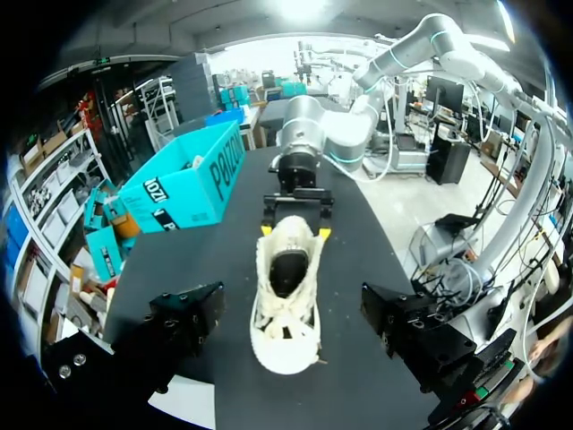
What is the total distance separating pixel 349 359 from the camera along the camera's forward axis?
20.8 centimetres

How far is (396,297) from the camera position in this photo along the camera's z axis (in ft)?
0.249

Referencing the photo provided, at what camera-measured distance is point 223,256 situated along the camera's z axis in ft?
1.207

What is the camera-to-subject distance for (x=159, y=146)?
3043 mm

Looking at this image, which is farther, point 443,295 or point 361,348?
point 443,295

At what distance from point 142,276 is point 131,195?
20.6cm

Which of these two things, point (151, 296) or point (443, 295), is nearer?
point (151, 296)

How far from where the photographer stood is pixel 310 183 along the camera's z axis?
0.345 metres

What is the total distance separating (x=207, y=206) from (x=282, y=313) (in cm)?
30.5

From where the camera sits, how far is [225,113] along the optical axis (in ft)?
4.229

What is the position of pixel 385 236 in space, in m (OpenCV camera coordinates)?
(0.194, 0.034, 0.361)

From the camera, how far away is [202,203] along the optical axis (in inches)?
15.57

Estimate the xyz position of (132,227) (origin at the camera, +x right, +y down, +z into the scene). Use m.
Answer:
(-1.379, 0.062, 1.205)

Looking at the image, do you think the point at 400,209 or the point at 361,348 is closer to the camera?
the point at 361,348

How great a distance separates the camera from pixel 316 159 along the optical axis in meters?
0.391

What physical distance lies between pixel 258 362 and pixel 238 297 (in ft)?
0.390

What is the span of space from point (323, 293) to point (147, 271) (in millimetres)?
408

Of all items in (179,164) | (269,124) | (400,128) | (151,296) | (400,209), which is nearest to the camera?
(151,296)

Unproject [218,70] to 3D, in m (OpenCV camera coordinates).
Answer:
(-1.746, -3.569, 3.174)

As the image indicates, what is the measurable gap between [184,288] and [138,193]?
10.42 inches

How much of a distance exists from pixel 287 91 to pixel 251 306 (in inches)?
114.08

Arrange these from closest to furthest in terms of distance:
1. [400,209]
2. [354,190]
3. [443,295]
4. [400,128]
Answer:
[354,190] → [443,295] → [400,209] → [400,128]

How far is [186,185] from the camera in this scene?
1.171ft
